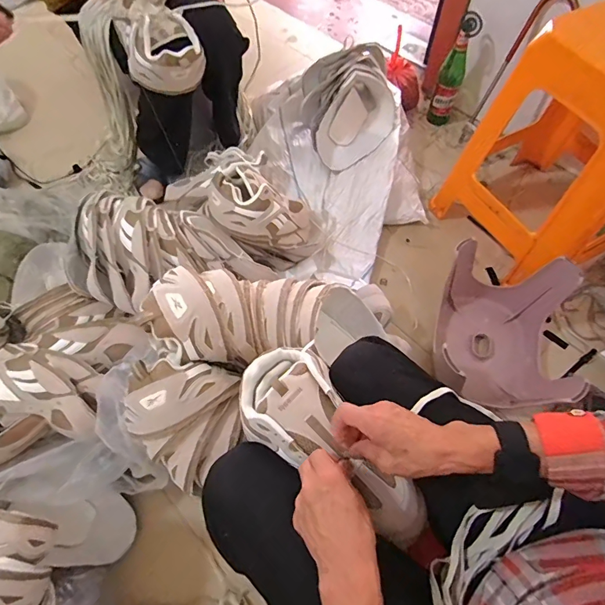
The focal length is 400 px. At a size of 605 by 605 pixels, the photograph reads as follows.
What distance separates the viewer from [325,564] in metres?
0.349

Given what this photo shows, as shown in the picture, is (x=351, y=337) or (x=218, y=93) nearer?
(x=351, y=337)

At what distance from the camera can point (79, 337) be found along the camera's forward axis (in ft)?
2.399

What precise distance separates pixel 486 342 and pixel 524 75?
535 millimetres

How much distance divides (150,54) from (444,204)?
2.525 ft

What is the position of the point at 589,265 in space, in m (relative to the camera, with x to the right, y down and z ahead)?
(0.751, -0.097, 1.048)

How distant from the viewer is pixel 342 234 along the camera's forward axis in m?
1.022

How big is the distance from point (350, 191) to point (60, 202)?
788 millimetres

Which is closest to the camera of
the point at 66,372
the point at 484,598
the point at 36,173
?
the point at 484,598

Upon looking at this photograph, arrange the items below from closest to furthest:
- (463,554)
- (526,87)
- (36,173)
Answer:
(463,554) < (526,87) < (36,173)

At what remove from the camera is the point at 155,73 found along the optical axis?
795 millimetres

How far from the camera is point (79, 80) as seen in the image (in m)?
1.233

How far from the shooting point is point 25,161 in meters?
1.216

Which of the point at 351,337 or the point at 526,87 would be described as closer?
the point at 351,337

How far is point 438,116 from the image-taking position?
126.5cm

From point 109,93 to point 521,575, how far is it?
1.231m

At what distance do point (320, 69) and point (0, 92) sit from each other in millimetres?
1005

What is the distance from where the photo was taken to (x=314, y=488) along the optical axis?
38.2 cm

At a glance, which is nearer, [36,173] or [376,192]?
[376,192]

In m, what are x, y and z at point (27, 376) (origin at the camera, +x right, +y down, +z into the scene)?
(-0.463, 0.125, 0.673)

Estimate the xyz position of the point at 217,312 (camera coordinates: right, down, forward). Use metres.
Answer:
(-0.116, 0.013, 0.546)

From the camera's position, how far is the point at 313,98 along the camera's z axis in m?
1.034

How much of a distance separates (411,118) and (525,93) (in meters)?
0.575
